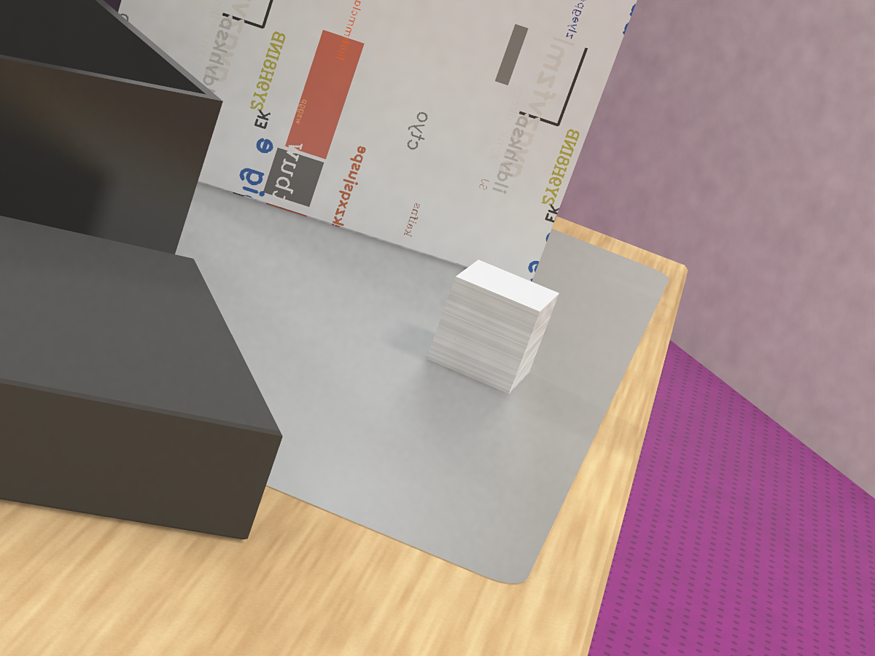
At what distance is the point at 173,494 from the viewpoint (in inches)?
17.83

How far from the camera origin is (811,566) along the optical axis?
125.88 inches

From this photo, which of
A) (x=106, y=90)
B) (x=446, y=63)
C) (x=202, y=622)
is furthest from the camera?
(x=446, y=63)

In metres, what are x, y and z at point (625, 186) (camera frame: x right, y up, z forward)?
(0.413, 0.311, 4.345)

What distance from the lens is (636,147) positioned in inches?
170.44

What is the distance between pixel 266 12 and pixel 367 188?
74 mm

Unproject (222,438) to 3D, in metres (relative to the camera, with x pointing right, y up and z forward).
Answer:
(-0.049, -0.025, 0.451)

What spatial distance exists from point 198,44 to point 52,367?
289 millimetres

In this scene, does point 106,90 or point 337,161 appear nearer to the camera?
point 106,90

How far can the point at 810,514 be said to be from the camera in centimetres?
343.0

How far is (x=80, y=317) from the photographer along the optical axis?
48.0 centimetres

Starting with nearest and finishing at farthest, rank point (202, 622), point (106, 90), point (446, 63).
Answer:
point (202, 622) → point (106, 90) → point (446, 63)

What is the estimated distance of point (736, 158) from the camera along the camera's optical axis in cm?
405.7

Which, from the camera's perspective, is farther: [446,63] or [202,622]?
[446,63]

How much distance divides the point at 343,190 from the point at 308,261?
0.055 meters

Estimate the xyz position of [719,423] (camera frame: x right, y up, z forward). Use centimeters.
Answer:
(53.2, -18.0, 374.2)

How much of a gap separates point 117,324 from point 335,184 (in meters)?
0.255

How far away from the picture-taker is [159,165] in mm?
570

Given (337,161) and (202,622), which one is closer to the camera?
(202,622)

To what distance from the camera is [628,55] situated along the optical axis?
4392mm

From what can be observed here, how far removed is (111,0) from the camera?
4.479 meters

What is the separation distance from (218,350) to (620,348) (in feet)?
0.832

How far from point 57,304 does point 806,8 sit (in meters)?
3.606
